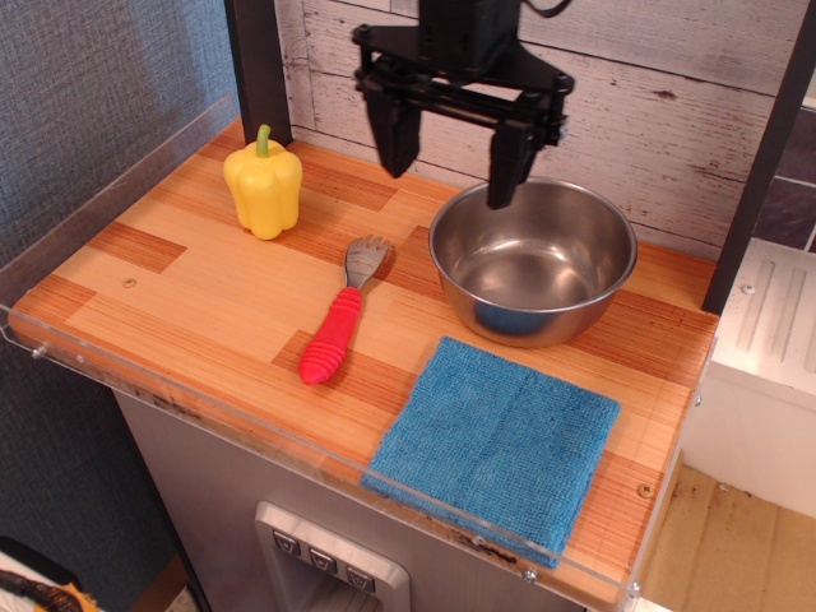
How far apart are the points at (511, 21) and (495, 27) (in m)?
0.019
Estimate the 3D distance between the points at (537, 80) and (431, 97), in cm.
5.2
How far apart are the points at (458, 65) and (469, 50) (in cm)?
1.0
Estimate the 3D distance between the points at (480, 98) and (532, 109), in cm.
2.7
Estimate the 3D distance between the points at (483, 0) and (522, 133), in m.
0.055
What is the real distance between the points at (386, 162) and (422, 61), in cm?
6.2
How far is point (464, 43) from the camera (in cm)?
31.2
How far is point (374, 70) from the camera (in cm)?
35.1
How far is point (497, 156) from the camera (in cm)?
34.0
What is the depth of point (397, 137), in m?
0.367
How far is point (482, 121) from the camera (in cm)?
34.3
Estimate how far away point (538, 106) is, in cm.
32.5
